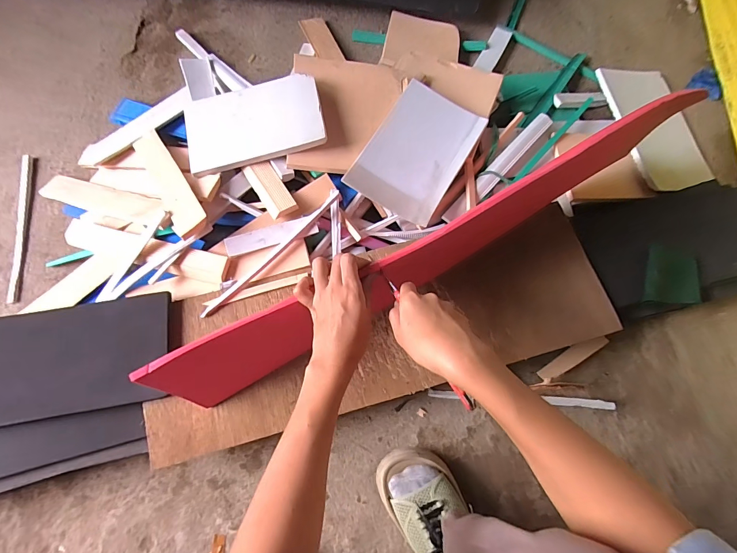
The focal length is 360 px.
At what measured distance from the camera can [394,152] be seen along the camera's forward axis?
1.996 ft

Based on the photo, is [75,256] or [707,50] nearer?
[75,256]

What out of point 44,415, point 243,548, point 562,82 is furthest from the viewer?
point 562,82

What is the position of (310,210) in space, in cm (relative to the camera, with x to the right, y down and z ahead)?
(-9.4, -10.6, 58.4)

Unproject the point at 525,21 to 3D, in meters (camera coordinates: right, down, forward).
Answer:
(0.352, -0.571, 0.814)

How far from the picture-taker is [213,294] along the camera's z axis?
55.8cm

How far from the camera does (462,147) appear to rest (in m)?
0.610

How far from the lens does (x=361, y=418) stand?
57.6 centimetres

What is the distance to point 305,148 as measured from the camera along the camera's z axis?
58.7 cm

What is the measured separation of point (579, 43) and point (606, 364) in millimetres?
686

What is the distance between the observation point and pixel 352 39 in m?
0.783

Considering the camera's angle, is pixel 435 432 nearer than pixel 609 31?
Yes

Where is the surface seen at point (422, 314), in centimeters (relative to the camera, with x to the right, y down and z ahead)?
(5.1, 3.6, 34.5)

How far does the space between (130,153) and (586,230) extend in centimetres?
82.8

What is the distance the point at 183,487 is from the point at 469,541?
42.6cm

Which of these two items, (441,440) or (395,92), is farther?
(395,92)

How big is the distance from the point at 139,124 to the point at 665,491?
3.573ft

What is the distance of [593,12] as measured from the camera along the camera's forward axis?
0.827 m

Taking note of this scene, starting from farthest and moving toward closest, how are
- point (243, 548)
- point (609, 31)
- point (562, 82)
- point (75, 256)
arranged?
point (609, 31), point (562, 82), point (75, 256), point (243, 548)

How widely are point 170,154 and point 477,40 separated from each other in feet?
2.155

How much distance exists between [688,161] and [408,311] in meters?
0.684

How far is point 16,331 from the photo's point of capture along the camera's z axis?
0.509 m

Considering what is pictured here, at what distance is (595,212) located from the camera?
2.010 feet
